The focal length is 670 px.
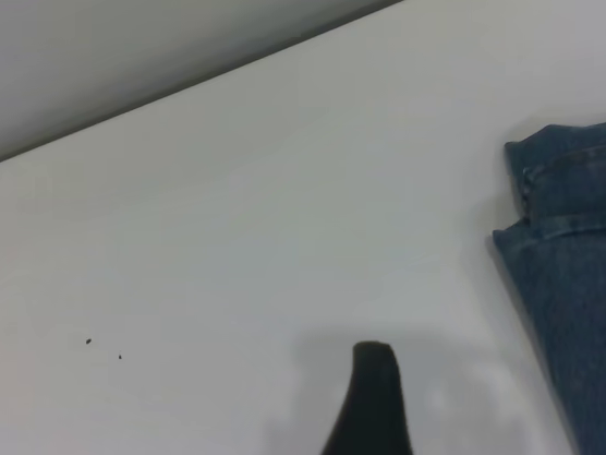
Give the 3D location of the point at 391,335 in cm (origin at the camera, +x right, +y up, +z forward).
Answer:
(5.0, -6.0, 37.1)

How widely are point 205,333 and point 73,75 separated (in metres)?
0.226

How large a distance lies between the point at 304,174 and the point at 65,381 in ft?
0.648

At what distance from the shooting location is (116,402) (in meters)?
0.405

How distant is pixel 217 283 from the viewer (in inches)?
16.44

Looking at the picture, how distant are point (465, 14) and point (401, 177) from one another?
12.6 centimetres

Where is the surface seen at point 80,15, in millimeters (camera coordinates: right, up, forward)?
(-146, 139, 445)

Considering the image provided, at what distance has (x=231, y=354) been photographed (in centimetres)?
39.6

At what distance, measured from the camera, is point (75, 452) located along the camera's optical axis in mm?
396

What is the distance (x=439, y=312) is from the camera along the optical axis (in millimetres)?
369

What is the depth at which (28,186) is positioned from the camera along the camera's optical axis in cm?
48.0

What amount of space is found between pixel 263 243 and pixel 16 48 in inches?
8.38

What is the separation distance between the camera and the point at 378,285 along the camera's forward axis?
38.6cm

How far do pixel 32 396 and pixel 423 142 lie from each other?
289mm

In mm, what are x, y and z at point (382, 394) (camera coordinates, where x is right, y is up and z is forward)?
(12, -26, 103)

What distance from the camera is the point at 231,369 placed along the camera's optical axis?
393 mm

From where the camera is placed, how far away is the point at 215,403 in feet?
1.271

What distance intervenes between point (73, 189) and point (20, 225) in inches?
1.71
